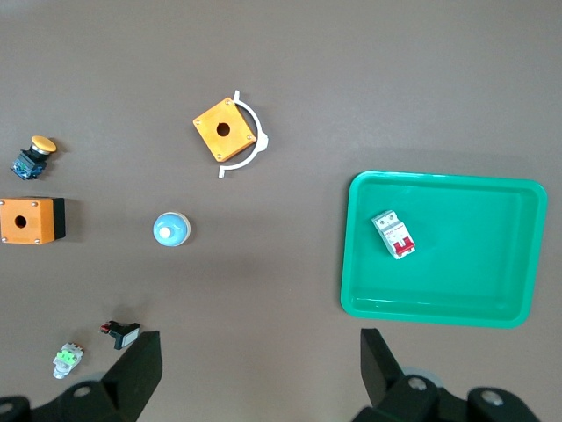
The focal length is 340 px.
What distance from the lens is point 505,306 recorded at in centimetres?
60.6

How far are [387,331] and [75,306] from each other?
613 millimetres

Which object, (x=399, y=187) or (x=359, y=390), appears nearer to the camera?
(x=399, y=187)

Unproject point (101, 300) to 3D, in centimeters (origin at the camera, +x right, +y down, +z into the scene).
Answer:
(-35.8, 17.3, 66.5)

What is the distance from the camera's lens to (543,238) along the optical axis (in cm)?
59.5

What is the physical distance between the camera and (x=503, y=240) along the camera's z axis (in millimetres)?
597

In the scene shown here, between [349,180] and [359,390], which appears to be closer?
[349,180]

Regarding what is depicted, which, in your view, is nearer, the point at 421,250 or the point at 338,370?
the point at 421,250

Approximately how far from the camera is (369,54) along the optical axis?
1.874ft

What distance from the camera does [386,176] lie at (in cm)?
57.8

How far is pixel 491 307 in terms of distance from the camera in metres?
0.610

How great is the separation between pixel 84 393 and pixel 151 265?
58.1 centimetres

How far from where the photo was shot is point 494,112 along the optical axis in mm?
571

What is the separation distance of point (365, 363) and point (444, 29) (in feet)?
1.978

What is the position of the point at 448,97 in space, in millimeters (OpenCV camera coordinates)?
(280, -196, 573)

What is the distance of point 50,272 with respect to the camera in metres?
0.664

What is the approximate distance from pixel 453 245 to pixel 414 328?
171 mm

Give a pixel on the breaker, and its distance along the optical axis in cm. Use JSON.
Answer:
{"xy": [393, 235], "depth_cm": 55.3}
